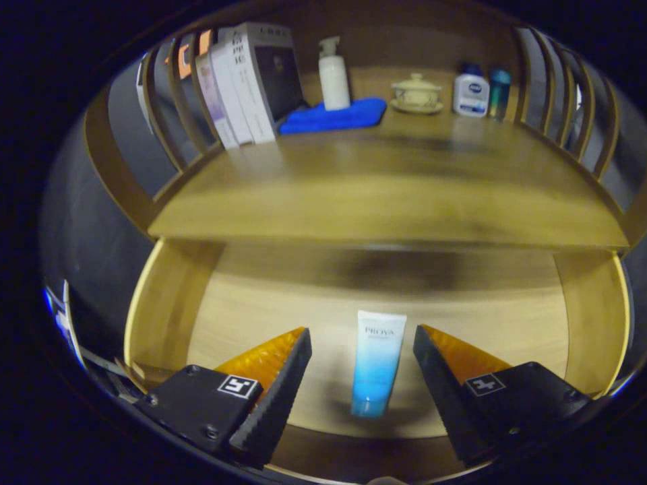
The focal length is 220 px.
In this image, the depth of the spot at pixel (240, 306) is roughly 24.6 cm.
Out of the spot at pixel (304, 181) and the countertop @ (385, 196), closest to the camera is the countertop @ (385, 196).
From the viewpoint of this photo, the spot at pixel (477, 351) is 7.9 cm away.
Of the spot at pixel (438, 165) and the spot at pixel (274, 345), the one with the larger depth is the spot at pixel (438, 165).
From the camera's viewpoint, the farther of the spot at pixel (251, 354) and the spot at pixel (437, 370) is the spot at pixel (251, 354).
